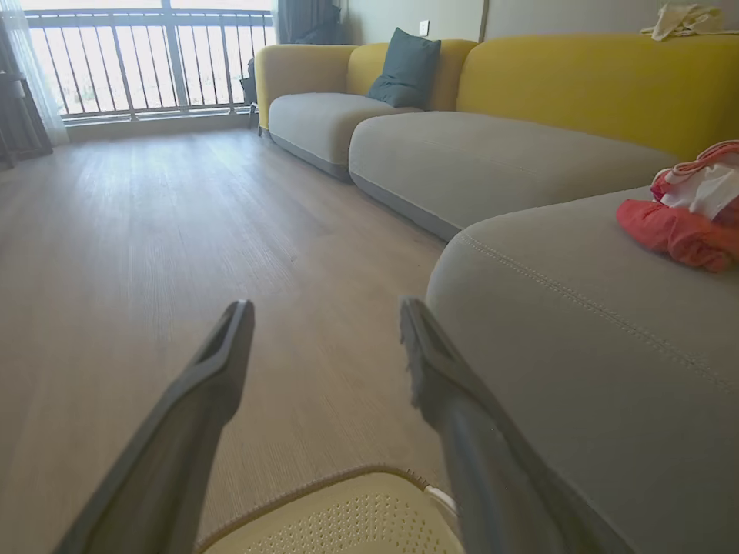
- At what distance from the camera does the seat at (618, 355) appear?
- 16.6 in.
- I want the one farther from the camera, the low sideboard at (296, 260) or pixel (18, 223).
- Can't see any low sideboard.
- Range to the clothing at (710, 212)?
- 17.6 in.
